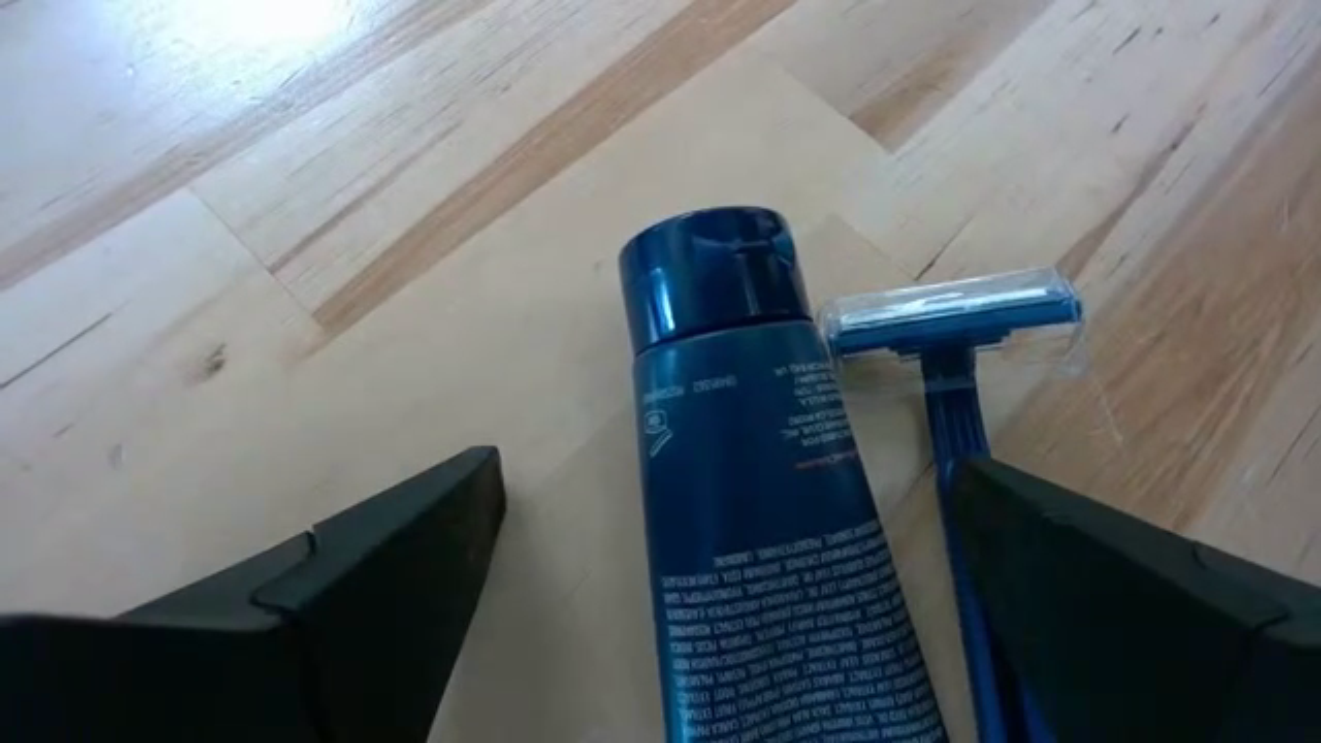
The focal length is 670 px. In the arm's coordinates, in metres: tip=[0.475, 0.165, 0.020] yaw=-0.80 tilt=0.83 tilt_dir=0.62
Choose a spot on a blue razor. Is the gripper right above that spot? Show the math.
Blue razor: at (929, 322)
Going straight down, the gripper lands at: (726, 493)
Error right in the picture ≈ 0.031 m
Error up in the picture ≈ 0.024 m
Picture right, in the arm's axes = (cos(yaw), sin(yaw)) = (cos(-0.80), sin(-0.80)) = (0.697, -0.717)
Picture up, in the arm's axes = (-sin(yaw), cos(yaw)) = (0.717, 0.697)
Move = error right × picture right + error up × picture up = 0.031 × (0.697, -0.717) + 0.024 × (0.717, 0.697) = (0.039, -0.005) m
Target = tip + move = (0.475, 0.165) + (0.039, -0.005) = (0.514, 0.160) m
Length of the move = √(0.039² + (-0.005)²) = 0.039 m
Lined up (within 0.02 m)? 0.039 ≥ 0.02, so no
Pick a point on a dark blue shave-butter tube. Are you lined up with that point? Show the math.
Dark blue shave-butter tube: at (787, 640)
Going straight down, the gripper lands at: (726, 493)
Error right in the picture ≈ 0.003 m
Error up in the picture ≈ -0.024 m
Picture right, in the arm's axes = (cos(yaw), sin(yaw)) = (cos(-0.80), sin(-0.80)) = (0.697, -0.717)
Picture up, in the arm's axes = (-sin(yaw), cos(yaw)) = (0.717, 0.697)
Move = error right × picture right + error up × picture up = 0.003 × (0.697, -0.717) + (-0.024) × (0.717, 0.697) = (-0.015, -0.019) m
Target = tip + move = (0.475, 0.165) + (-0.015, -0.019) = (0.460, 0.146) m
Length of the move = √((-0.015)² + (-0.019)²) = 0.024 m
Lined up (within 0.02 m)? 0.024 ≥ 0.02, so no
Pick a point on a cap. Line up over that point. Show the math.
Cap: at (709, 265)
Going straight down, the gripper lands at: (726, 493)
Error right in the picture ≈ -0.010 m
Error up in the picture ≈ 0.022 m
Picture right, in the arm's axes = (cos(yaw), sin(yaw)) = (cos(-0.80), sin(-0.80)) = (0.697, -0.717)
Picture up, in the arm's axes = (-sin(yaw), cos(yaw)) = (0.717, 0.697)
Move = error right × picture right + error up × picture up = -0.010 × (0.697, -0.717) + 0.022 × (0.717, 0.697) = (0.009, 0.023) m
Target = tip + move = (0.475, 0.165) + (0.009, 0.023) = (0.484, 0.188) m
Length of the move = √(0.009² + 0.023²) = 0.025 m
Already lined up (within 0.02 m)? 0.025 ≥ 0.02, so no
